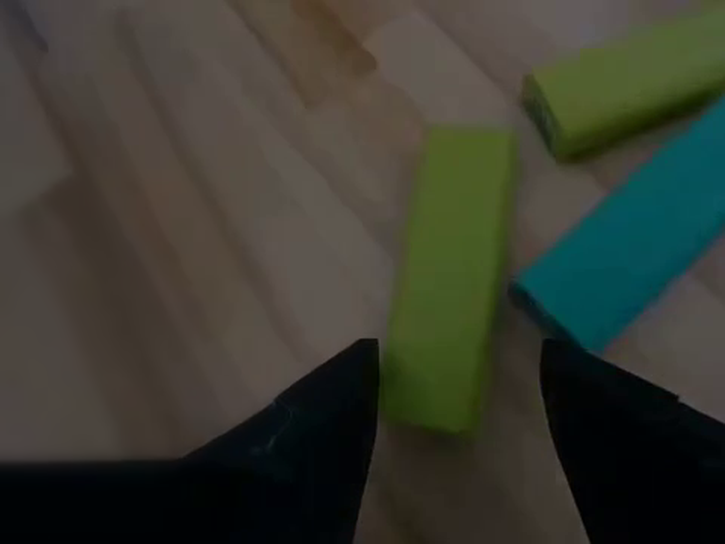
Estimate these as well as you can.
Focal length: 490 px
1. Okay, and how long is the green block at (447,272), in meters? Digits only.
0.076
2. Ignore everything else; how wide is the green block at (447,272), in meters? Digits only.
0.024
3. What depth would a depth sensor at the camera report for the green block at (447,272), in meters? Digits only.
0.116
